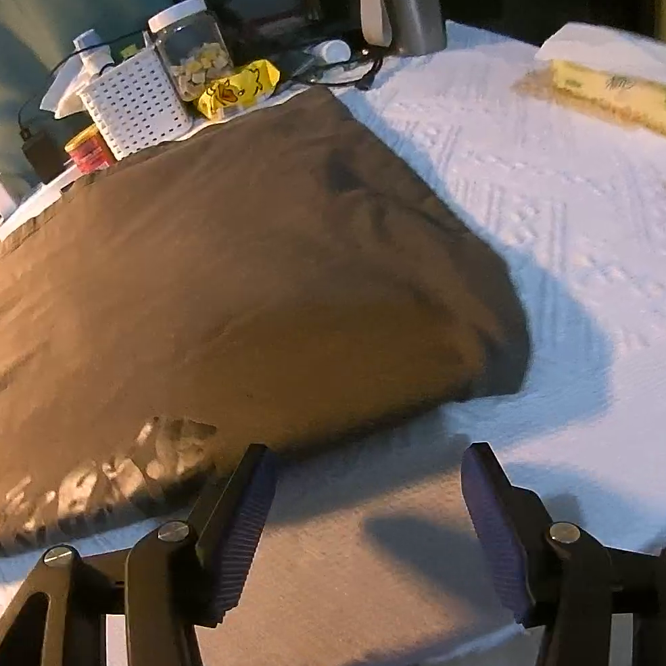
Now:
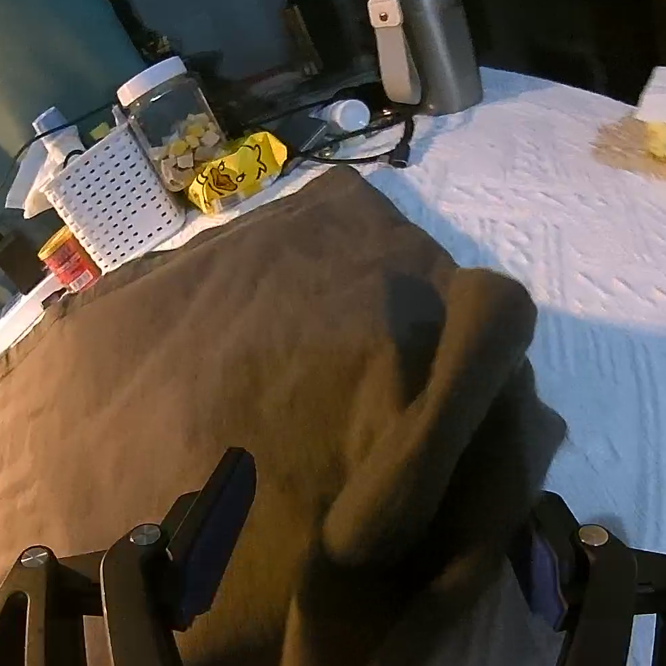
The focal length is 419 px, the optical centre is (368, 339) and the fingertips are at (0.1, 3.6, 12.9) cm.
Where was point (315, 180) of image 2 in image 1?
[297, 95]
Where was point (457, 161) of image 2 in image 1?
[406, 87]
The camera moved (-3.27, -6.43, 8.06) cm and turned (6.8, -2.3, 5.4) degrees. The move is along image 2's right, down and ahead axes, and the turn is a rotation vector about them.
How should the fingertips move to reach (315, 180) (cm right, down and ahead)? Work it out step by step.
In image 1: (297, 95)
Lens distortion: too large to triangulate
Depth by eye: about 27.2 cm
Right of the camera: about -3.7 cm
Down from the camera: about -11.0 cm
Offset = (right, down, depth) - fingertips = (-3.7, -11.0, 27.2) - (0.1, 3.6, 12.9) = (-3.8, -14.6, 14.3) cm
Would the fingertips close on that exact spot? no
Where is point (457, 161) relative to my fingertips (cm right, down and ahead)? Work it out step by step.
In image 1: (406, 87)
Lens distortion: too large to triangulate
Depth by eye: about 26.0 cm
Right of the camera: about 6.0 cm
Down from the camera: about -12.0 cm
Offset = (right, down, depth) - fingertips = (6.0, -12.0, 26.0) - (0.1, 3.6, 12.9) = (5.9, -15.6, 13.1) cm
Would the fingertips close on that exact spot? no
